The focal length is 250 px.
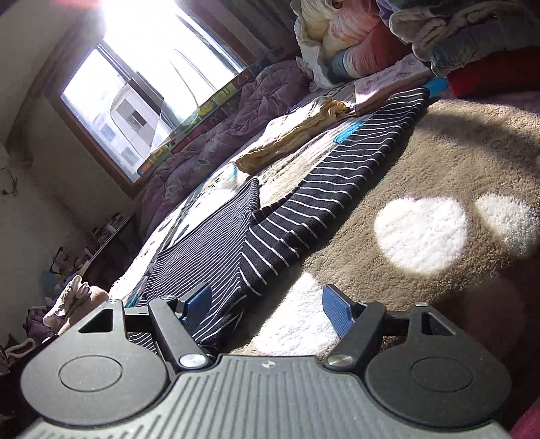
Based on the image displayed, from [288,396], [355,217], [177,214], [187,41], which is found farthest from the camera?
[187,41]

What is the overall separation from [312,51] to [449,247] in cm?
100.4

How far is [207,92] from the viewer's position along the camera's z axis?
1.640 m

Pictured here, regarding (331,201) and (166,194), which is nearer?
(331,201)

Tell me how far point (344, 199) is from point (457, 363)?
185mm

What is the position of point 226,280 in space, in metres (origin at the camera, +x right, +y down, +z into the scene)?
(-0.042, 0.055, 0.259)

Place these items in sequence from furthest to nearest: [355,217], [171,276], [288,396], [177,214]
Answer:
[177,214] > [171,276] > [355,217] > [288,396]

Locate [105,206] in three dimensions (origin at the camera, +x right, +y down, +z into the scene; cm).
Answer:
(-148.5, -20.5, 197.7)

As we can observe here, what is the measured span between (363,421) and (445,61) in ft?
1.038

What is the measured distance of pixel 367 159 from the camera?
0.759 ft

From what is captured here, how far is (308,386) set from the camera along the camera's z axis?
4.8cm

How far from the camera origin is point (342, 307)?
101 millimetres

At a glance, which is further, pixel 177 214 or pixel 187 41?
pixel 187 41

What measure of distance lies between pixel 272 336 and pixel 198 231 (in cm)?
38.2

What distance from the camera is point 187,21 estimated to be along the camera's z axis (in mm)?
1400

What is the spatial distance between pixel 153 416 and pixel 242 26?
2.025m

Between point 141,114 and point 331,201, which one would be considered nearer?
point 331,201

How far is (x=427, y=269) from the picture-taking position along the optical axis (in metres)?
0.120

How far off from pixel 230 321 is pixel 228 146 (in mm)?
1411

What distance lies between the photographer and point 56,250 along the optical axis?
1.638m

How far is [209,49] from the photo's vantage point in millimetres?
1552

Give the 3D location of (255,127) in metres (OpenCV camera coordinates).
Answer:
(-0.062, -0.606, 1.424)

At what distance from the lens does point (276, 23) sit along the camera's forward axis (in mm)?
1380
